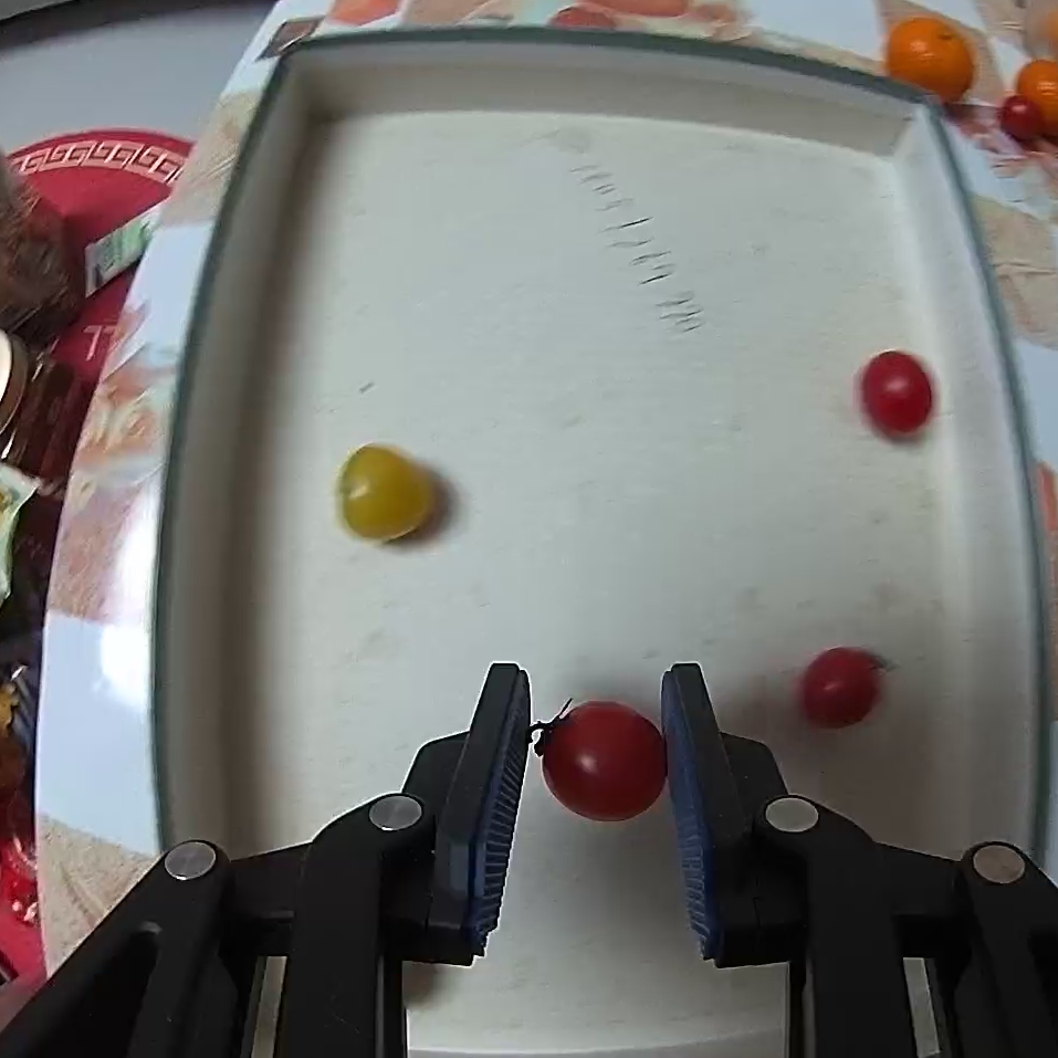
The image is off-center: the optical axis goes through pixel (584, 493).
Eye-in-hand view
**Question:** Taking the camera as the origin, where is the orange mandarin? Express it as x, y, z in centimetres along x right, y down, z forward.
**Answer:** (12.7, -17.1, 19.4)

